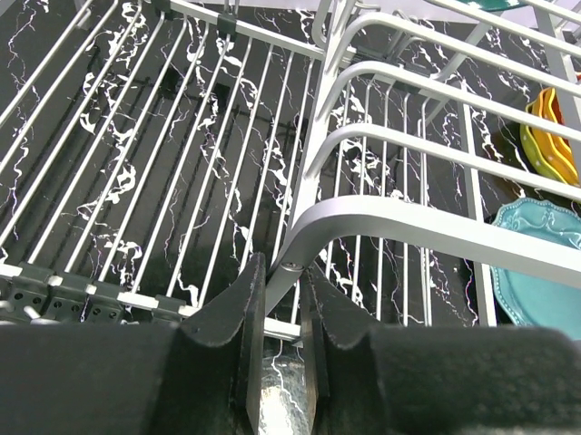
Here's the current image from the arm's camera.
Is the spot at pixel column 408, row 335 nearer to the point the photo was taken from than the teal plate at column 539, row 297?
Yes
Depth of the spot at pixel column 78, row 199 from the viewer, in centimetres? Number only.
30.9
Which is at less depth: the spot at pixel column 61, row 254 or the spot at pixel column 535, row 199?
spot at pixel column 61, row 254
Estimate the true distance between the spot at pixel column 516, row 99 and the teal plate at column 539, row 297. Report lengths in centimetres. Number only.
33.6
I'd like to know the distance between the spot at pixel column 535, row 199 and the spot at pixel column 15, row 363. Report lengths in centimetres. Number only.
55.7
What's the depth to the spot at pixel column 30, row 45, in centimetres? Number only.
36.5
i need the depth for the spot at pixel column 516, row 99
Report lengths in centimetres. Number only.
55.6
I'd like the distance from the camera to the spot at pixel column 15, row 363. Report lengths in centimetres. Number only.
3.2
